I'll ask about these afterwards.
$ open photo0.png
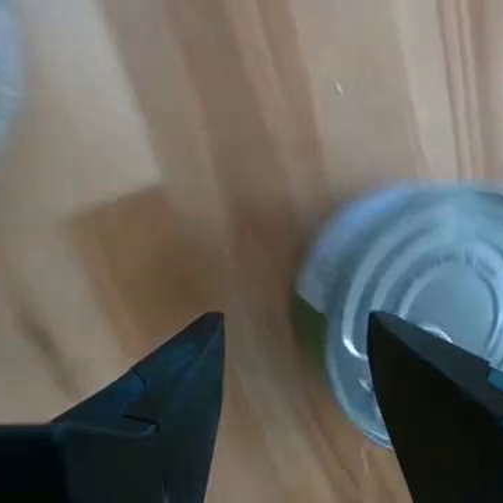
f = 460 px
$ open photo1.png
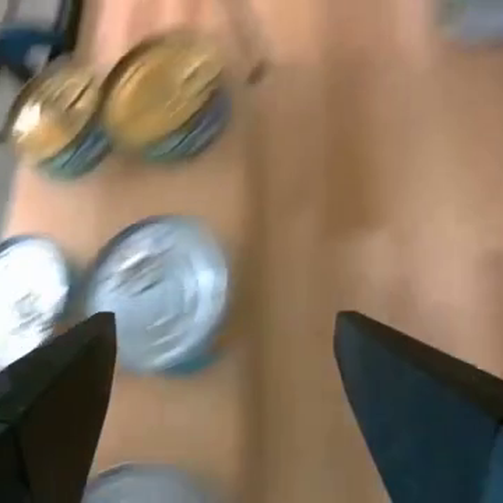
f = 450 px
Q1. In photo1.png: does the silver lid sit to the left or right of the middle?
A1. left

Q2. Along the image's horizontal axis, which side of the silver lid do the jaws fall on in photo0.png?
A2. left

